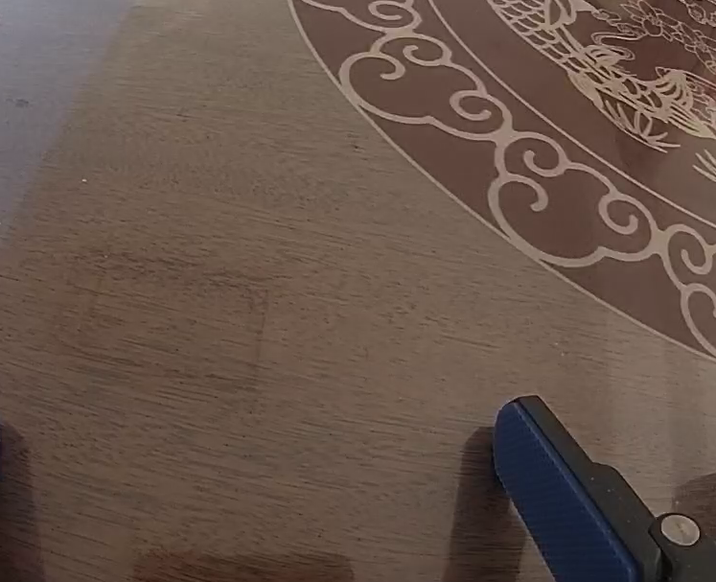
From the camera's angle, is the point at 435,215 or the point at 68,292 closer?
the point at 68,292

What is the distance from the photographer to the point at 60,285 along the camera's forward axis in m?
0.12

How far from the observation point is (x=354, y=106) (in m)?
0.17

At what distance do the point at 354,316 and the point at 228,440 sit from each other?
1.56 inches

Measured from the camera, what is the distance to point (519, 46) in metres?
0.20

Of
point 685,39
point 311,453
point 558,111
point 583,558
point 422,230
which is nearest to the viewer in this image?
point 583,558

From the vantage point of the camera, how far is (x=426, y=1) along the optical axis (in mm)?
207

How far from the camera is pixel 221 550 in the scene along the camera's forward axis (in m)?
0.10

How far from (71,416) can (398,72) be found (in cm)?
14.0

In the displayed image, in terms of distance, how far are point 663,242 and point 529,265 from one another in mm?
51

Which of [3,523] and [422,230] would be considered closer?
[3,523]

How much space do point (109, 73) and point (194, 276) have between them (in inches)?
3.18

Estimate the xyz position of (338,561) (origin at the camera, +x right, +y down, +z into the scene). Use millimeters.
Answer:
(-2, 52, 106)

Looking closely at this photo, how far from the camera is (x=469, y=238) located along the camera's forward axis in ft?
0.49

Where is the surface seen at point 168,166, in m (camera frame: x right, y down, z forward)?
(-0.050, -0.033, 0.147)

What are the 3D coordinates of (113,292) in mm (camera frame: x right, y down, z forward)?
(-55, 1, 126)

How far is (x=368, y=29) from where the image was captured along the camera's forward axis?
0.19 metres

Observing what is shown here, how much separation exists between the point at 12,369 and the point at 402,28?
16.5cm

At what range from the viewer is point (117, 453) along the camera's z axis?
109 mm

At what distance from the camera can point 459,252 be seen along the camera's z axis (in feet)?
0.48

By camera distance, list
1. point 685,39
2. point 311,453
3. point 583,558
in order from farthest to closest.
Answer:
point 685,39
point 311,453
point 583,558
